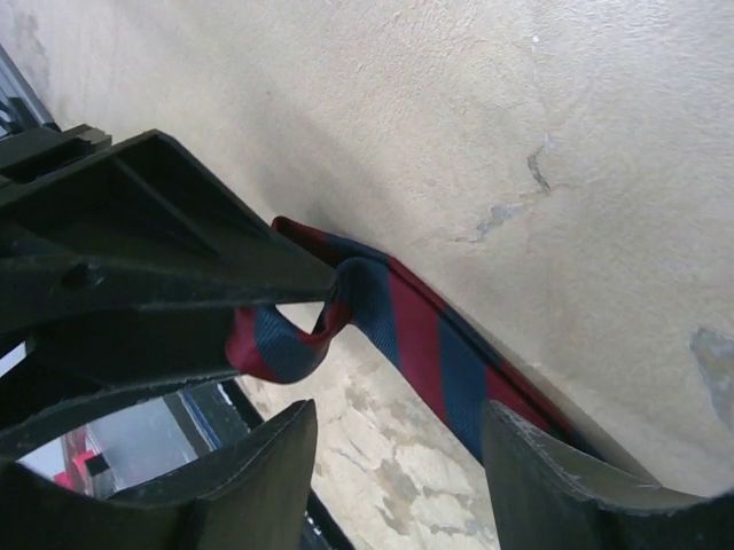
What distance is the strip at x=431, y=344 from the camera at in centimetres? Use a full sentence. The range from the camera to the strip at x=431, y=344 is 19 cm.
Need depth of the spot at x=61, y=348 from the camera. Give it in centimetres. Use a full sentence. Along the camera's viewing axis, the spot at x=61, y=348 is 17 cm out.
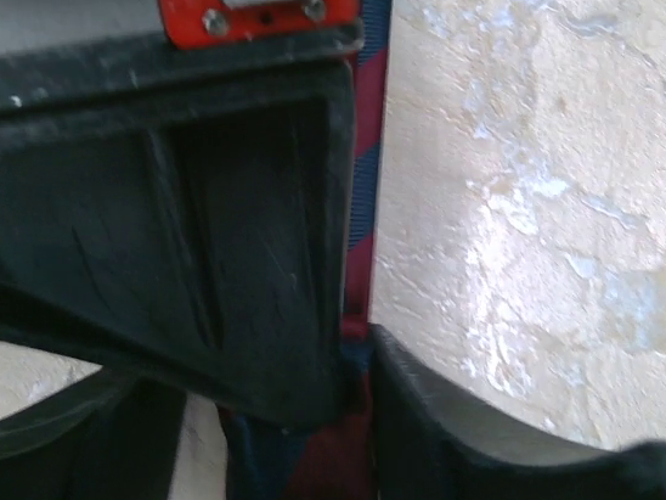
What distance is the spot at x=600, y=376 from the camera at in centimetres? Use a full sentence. The range from the camera to the spot at x=600, y=376 is 16 cm.
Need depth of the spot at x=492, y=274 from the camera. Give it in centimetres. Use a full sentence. Along the camera's viewing axis, the spot at x=492, y=274 is 16 cm out.
